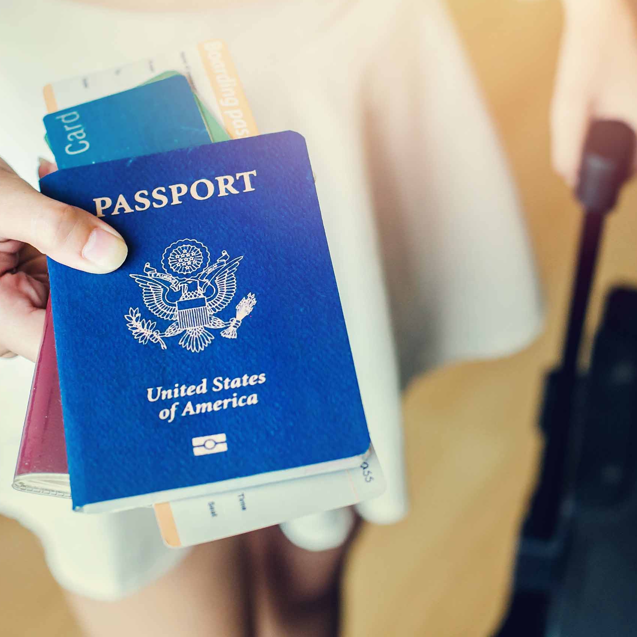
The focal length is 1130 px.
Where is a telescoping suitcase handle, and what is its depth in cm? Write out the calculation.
Location: (596, 204)
Edge pixels: (566, 381), (613, 120)
Span in the image = √((613 - 566)² + (381 - 120)²) = 265 px
Actual span ≈ 16.0 cm
Depth = focal length × actual span / span in the image = 1130 × 16.0 / 265 = 68.2 cm
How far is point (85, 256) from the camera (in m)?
0.388
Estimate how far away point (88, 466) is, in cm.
38.2
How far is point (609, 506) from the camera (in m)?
0.888
